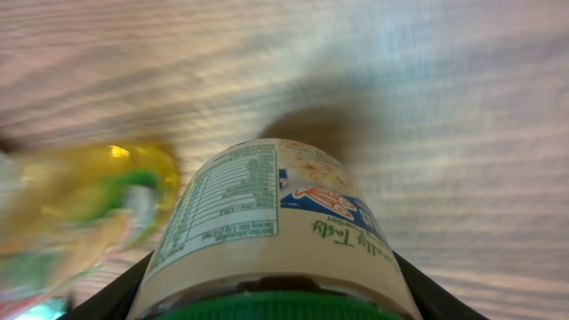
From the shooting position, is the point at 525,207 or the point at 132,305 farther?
the point at 525,207

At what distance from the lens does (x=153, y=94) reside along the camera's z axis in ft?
0.52

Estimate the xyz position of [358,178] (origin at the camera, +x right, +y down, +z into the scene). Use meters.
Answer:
(0.038, 0.010, 0.144)

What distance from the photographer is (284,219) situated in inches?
2.39

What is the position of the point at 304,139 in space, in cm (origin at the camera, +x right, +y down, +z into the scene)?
(1.1, -1.0, 14.6)

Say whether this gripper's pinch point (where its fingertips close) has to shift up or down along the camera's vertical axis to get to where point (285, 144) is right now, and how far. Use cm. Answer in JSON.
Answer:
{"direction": "up", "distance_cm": 3.9}

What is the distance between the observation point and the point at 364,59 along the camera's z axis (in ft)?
0.44

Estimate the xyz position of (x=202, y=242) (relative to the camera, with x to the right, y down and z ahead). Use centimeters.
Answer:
(-1.6, 1.7, 5.9)

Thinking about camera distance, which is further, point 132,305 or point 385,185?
point 385,185

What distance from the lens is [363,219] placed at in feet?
0.23

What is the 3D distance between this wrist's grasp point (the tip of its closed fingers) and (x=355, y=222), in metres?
0.04

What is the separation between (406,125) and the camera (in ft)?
0.44

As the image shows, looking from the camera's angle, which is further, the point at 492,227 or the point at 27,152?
the point at 27,152

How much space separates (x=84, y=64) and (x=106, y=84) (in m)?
0.02

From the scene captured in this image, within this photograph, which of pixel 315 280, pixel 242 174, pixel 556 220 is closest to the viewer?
pixel 315 280

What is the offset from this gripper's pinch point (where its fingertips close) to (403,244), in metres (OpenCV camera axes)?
(0.061, 0.009, 0.050)

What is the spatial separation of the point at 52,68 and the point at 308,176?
181mm

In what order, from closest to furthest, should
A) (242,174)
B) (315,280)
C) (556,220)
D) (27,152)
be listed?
(315,280)
(242,174)
(556,220)
(27,152)

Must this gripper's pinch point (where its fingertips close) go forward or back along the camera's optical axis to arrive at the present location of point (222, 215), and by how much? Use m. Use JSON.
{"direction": "back", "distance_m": 0.031}

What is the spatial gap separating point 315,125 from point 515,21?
0.09 meters

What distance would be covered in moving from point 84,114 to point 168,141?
0.06 m

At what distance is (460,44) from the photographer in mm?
124

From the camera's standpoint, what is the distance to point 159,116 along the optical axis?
160mm

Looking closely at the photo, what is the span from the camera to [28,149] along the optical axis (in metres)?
0.18

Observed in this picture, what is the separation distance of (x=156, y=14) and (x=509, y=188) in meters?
0.19

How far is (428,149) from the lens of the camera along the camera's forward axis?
0.14 m

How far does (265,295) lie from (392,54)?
0.396 feet
